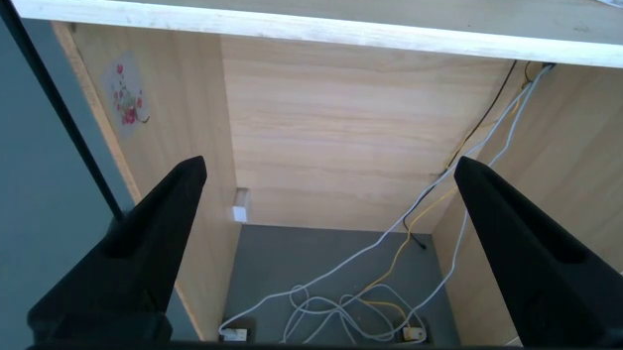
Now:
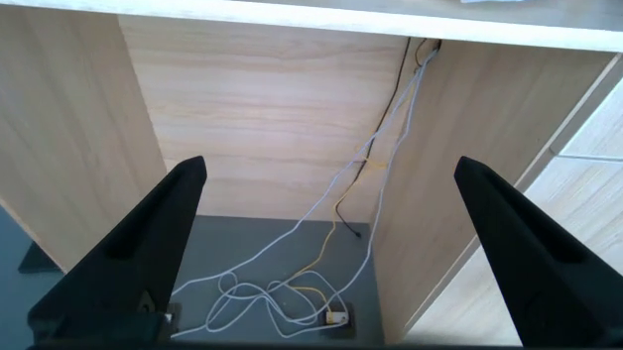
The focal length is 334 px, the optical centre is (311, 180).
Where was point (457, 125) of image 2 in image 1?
[593, 146]
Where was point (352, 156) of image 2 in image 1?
[432, 169]
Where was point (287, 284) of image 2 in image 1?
[359, 298]
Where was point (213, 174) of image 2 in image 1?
[282, 185]
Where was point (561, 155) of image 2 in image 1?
out of view
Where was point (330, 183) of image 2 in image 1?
[402, 195]
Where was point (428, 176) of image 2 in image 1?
[538, 195]
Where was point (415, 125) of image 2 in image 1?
[513, 140]
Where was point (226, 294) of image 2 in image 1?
[300, 309]
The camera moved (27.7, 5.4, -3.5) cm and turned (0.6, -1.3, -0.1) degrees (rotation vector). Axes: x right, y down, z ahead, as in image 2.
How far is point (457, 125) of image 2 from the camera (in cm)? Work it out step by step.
Same point in image 1: (593, 146)
Lens distortion: small
With the camera's turn undone = (593, 146) rotated by (-0.6, 1.3, 0.1) degrees = (606, 149)
Shift in x = 606 − 457 = 149 px
Pixels from centre = 606 − 311 = 295 px
Depth = (focal length × move right − pixels from centre × move ahead) ÷ shift = (334 × 27.7 − 295 × (-3.5)) ÷ 149 = (9251.8 − (-1032.5)) ÷ 149 = 10284.3 ÷ 149 = 69.0 cm
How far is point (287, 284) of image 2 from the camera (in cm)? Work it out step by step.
Same point in image 1: (359, 298)
Lens distortion: small
With the camera's turn undone = (359, 298) rotated by (-0.6, 1.3, 0.1) degrees = (367, 302)
Shift in x = 367 − 287 = 80 px
Pixels from centre = 367 − 311 = 56 px
Depth = (focal length × move right − pixels from centre × move ahead) ÷ shift = (334 × 27.7 − 56 × (-3.5)) ÷ 80 = (9251.8 − (-196)) ÷ 80 = 9447.8 ÷ 80 = 118.1 cm
